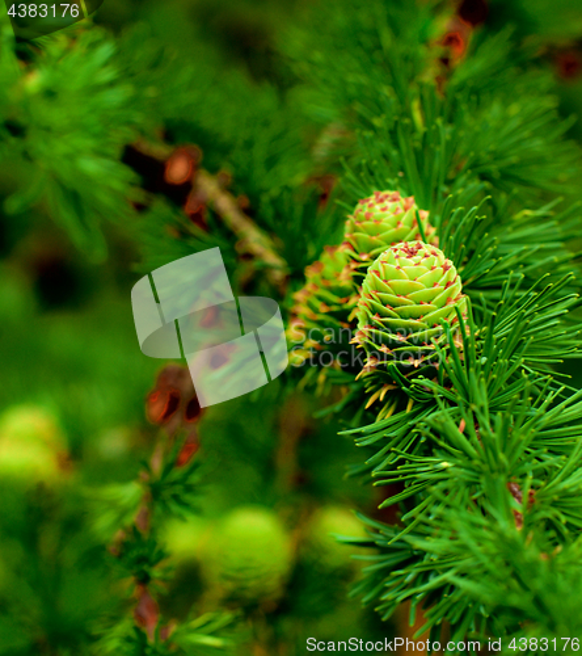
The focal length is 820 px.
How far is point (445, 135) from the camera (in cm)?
17.1
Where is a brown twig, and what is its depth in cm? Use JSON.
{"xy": [222, 207], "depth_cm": 20.1}
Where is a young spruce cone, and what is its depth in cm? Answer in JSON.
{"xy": [407, 310], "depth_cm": 14.4}
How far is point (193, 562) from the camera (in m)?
0.236
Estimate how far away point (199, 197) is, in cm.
20.7
